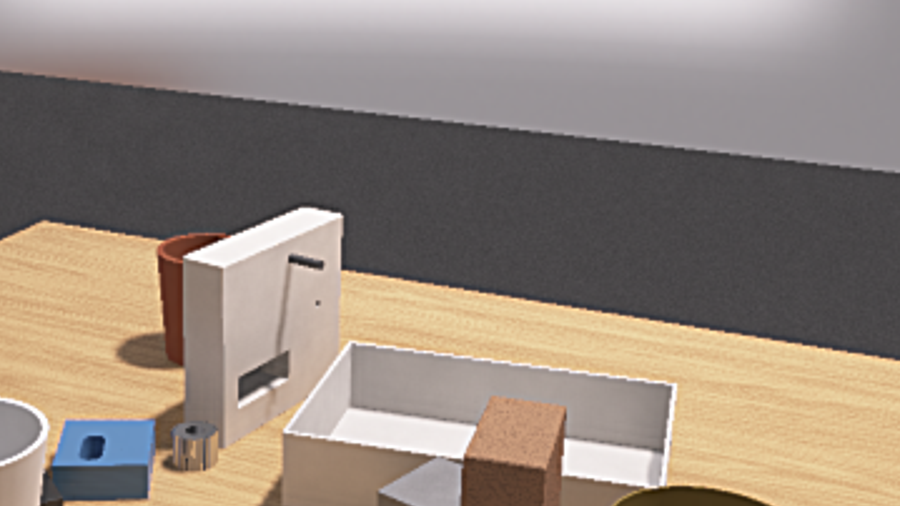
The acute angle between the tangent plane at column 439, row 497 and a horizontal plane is 0°.
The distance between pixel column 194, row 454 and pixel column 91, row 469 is 7 cm.
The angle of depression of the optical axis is 19°.
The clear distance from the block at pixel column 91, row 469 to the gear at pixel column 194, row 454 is 1 cm.
